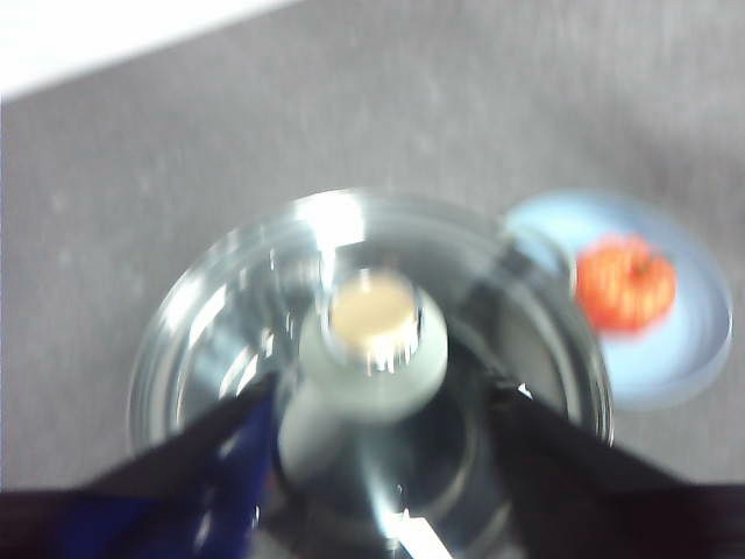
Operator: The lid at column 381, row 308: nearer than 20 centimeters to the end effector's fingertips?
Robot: yep
